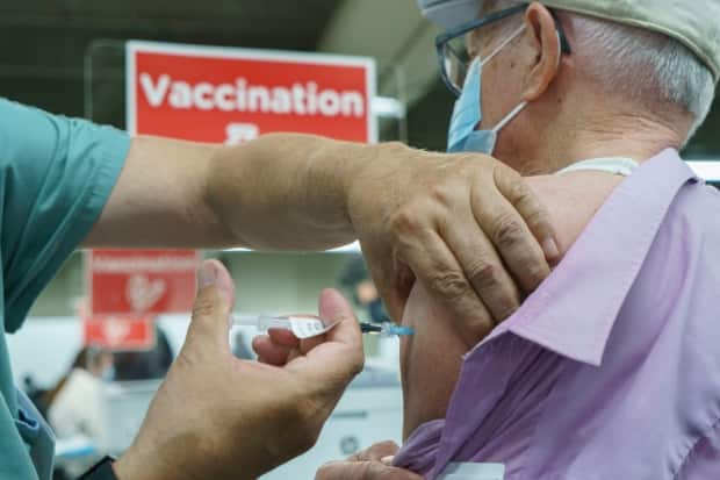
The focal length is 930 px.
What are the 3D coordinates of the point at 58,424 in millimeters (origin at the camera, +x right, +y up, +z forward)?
(-1676, -1027, 5145)

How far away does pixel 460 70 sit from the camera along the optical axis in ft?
4.98

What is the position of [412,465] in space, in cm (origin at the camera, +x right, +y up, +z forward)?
(6, -25, 103)

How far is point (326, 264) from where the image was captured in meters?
12.9

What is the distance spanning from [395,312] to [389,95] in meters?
3.33

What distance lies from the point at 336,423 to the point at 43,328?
12.1 meters

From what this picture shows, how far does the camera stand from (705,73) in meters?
1.19

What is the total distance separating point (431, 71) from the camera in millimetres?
7086

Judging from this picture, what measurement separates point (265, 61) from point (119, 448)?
180cm

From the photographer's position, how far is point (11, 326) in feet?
4.66

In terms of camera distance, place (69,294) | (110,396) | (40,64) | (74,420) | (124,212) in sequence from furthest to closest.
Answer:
(69,294) → (40,64) → (74,420) → (110,396) → (124,212)

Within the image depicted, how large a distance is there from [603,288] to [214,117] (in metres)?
2.40

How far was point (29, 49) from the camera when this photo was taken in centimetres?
834

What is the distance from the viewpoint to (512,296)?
2.97ft

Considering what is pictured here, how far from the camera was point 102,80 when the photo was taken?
4508 millimetres

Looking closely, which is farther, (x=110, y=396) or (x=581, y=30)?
(x=110, y=396)

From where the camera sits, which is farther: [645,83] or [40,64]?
[40,64]

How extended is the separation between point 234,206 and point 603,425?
718 mm

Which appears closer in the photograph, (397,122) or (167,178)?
(167,178)

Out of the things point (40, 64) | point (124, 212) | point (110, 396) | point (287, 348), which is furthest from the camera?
point (40, 64)

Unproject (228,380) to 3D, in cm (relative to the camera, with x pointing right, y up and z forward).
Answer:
(-12, -13, 84)

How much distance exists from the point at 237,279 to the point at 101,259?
987cm

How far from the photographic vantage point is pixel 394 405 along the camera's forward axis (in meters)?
2.25
